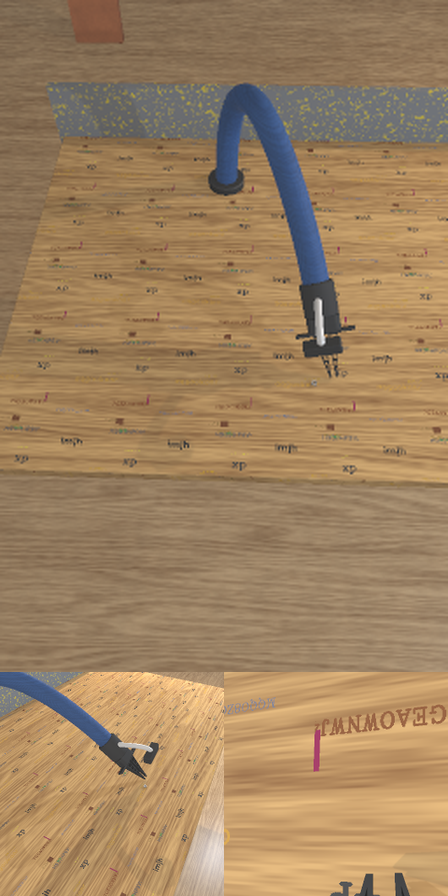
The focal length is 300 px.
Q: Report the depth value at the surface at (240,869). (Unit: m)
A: ~0.155m
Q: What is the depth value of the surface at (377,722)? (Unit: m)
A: ~0.135m
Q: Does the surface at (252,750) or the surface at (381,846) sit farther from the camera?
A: The surface at (252,750)
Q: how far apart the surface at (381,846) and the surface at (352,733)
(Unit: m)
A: ~0.054m
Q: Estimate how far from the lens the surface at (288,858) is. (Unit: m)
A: ~0.144m
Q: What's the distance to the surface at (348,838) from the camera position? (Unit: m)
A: ~0.132m
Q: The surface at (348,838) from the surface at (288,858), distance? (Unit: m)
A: ~0.032m
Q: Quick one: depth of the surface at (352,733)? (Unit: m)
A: ~0.140m
